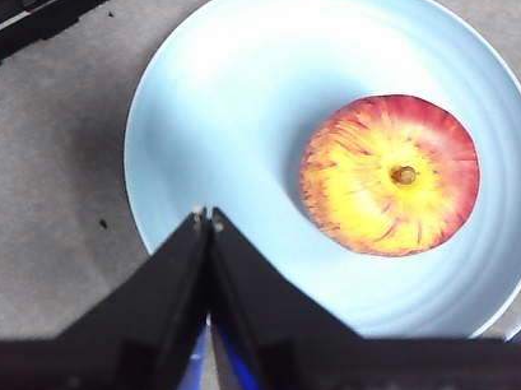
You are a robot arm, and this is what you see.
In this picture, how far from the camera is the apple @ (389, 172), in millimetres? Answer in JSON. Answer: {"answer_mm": 251}
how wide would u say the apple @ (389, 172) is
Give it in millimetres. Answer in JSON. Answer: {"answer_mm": 77}
